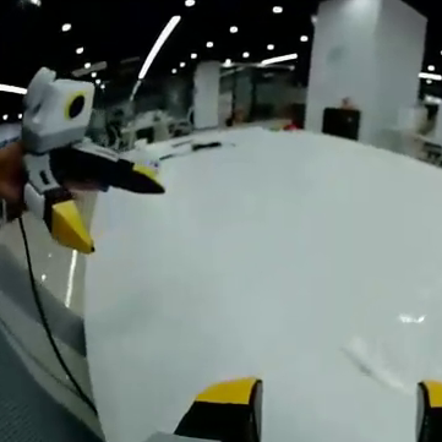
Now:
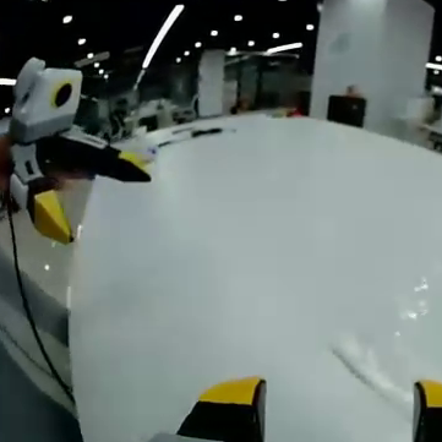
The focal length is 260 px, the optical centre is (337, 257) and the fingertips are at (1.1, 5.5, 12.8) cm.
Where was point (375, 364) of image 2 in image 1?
[381, 363]
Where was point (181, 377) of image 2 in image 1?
[196, 380]
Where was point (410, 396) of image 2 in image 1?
[414, 395]
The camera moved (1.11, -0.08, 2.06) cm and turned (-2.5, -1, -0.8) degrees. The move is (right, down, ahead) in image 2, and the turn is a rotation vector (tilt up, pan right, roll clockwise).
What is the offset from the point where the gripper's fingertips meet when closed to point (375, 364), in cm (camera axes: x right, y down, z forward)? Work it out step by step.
Match in image 1: (381, 363)
Lens distortion: too large to triangulate
Estimated depth ≈ 20.9 cm
Right of the camera ≈ 3.3 cm
Down from the camera ≈ 9.3 cm
Offset = (right, down, depth) - fingertips = (3.3, 9.3, 20.9) - (1.1, 5.5, 12.8) = (2.2, 3.8, 8.1) cm
Between the fingers? no
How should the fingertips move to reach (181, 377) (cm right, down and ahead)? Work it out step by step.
Match in image 1: (196, 380)
Lens distortion: too large to triangulate
Estimated depth ≈ 17.0 cm
Right of the camera ≈ -12.9 cm
Down from the camera ≈ 10.0 cm
Offset = (right, down, depth) - fingertips = (-12.9, 10.0, 17.0) - (1.1, 5.5, 12.8) = (-14.0, 4.5, 4.2) cm
Between the fingers? no
